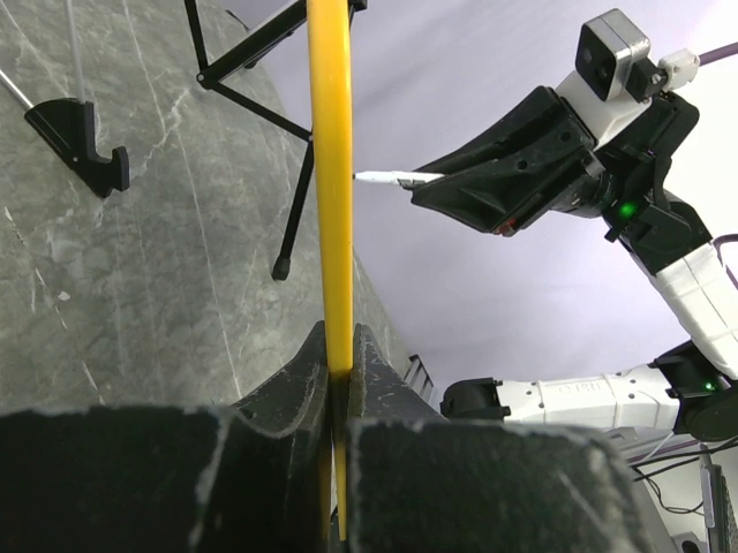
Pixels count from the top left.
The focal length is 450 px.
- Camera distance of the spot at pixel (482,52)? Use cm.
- about 76.5 cm
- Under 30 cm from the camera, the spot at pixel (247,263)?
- no
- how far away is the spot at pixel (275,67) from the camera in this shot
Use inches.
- about 34.0 in
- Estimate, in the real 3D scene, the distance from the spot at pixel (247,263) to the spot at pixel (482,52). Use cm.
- about 56.9 cm
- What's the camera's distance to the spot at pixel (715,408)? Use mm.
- about 474 mm
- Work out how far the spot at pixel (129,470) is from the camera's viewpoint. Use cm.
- about 3.1 cm
